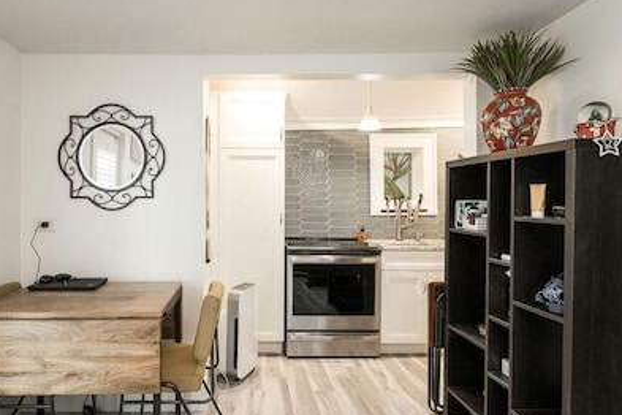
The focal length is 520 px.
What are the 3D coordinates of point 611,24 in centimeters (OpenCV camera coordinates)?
(138, -85, 263)

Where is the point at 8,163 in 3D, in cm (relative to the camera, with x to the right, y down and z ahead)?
(-195, -28, 316)

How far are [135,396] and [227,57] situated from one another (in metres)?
2.38

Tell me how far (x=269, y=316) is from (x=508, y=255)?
2.46 meters

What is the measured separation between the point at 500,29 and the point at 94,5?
7.43 ft

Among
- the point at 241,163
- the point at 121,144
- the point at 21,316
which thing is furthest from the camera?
the point at 241,163

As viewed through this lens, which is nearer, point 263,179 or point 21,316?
point 21,316

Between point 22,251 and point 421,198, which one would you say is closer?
point 22,251

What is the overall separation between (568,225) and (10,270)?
10.2 ft

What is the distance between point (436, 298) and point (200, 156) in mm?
1864

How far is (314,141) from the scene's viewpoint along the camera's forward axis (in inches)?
207

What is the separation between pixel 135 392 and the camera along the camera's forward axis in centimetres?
246

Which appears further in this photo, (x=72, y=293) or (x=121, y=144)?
(x=121, y=144)

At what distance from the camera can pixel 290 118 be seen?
5163 millimetres

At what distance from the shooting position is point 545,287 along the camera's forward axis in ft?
8.40

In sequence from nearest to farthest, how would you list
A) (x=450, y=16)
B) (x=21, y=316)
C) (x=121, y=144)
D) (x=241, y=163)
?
1. (x=21, y=316)
2. (x=450, y=16)
3. (x=121, y=144)
4. (x=241, y=163)

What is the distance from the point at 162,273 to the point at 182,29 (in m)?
1.59

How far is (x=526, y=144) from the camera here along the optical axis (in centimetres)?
288

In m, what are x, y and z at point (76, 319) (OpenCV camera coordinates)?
(-1.11, 0.53, 2.37)

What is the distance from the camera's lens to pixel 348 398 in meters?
3.78

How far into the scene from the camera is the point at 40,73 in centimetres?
336

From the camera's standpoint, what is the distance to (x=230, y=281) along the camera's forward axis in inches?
182

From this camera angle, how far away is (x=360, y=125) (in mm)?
4875
